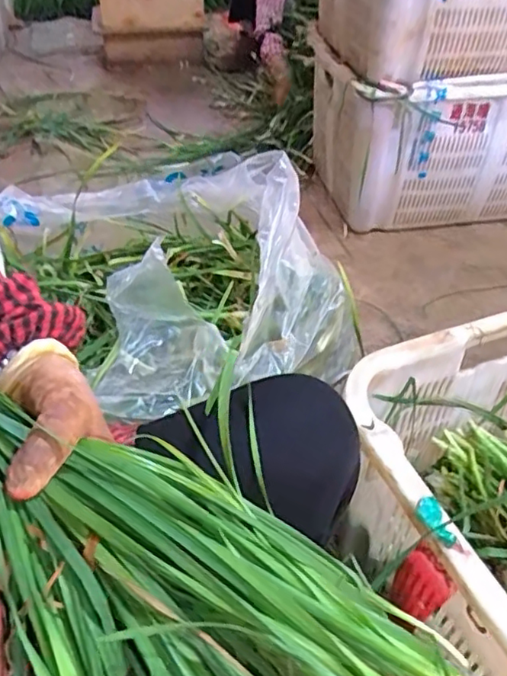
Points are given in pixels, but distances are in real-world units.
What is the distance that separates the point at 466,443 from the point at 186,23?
2.280m

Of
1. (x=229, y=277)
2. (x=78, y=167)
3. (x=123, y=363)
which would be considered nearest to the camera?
(x=123, y=363)

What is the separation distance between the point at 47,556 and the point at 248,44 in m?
2.737

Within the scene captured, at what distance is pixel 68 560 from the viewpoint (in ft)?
0.982

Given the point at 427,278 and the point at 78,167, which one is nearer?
the point at 427,278

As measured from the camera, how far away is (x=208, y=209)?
2.671 feet

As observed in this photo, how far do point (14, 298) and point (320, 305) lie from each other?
1.183ft

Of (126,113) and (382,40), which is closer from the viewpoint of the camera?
(382,40)

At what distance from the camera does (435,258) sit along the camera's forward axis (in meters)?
1.454

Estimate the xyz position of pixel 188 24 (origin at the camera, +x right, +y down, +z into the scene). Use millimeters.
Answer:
(-265, -1275, 2453)

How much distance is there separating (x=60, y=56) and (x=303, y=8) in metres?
1.058

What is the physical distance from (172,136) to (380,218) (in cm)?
84.4

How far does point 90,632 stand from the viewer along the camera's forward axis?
28.7 centimetres

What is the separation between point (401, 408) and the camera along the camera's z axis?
69.9cm

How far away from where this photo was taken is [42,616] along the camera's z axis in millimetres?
293

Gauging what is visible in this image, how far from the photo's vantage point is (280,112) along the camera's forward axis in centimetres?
200.4

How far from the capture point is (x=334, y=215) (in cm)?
164.2

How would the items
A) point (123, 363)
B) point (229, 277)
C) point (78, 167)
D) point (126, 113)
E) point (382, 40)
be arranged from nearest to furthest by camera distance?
point (123, 363)
point (229, 277)
point (382, 40)
point (78, 167)
point (126, 113)

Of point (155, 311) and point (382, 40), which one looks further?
point (382, 40)

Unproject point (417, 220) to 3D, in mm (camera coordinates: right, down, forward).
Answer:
(427, -305, 1552)

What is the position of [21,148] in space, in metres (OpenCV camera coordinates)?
(-0.735, -0.601, 1.886)

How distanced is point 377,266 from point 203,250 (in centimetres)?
72.1

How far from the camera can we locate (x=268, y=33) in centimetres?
205.2
